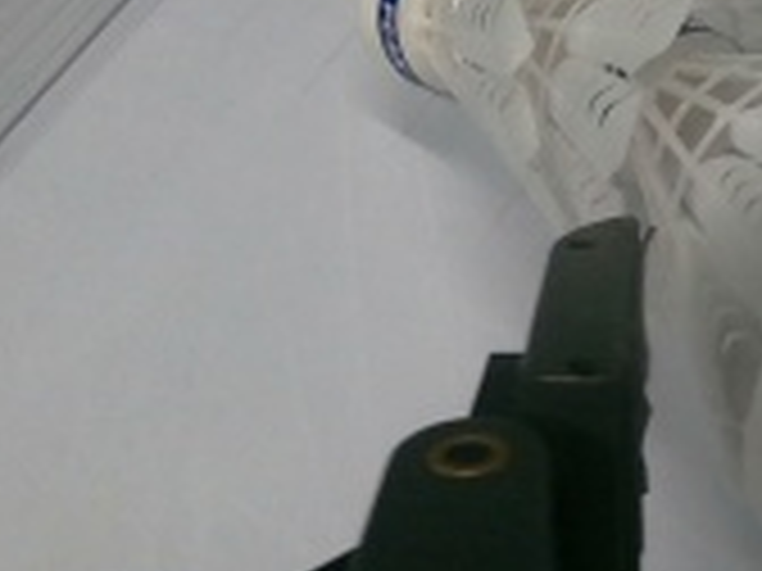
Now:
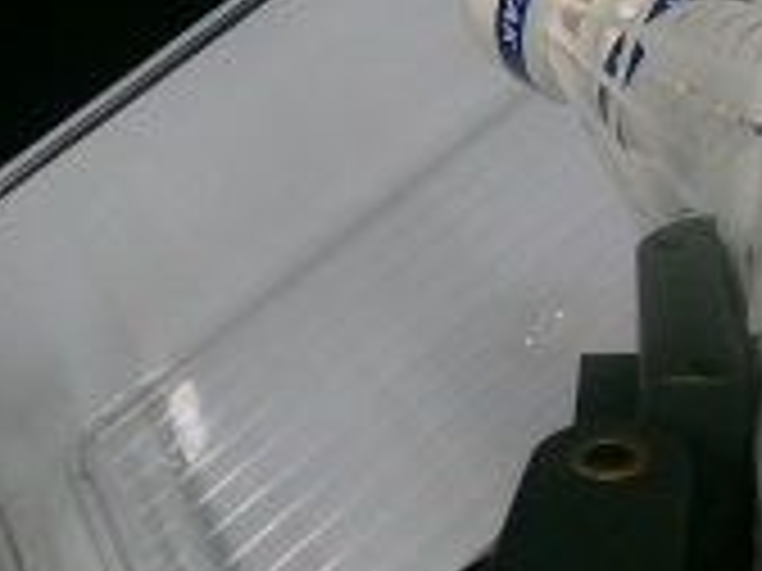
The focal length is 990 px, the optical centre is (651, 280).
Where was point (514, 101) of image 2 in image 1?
out of view
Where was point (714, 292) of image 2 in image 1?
on the gripper
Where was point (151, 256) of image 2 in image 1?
out of view
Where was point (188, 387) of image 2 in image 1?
out of view
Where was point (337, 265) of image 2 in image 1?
out of view
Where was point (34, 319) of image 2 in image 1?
out of view
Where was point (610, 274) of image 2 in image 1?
out of view
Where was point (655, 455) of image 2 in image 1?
on the gripper
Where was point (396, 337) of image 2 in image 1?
out of view
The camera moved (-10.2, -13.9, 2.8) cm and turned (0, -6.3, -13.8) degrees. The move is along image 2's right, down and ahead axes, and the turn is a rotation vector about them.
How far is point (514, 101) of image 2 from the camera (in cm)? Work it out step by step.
In image 1: out of view, so can't triangulate
Estimated depth ≈ 30.0 cm
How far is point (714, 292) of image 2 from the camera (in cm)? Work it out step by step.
In image 1: it moves with the camera, so can't triangulate
Estimated depth ≈ 9.3 cm
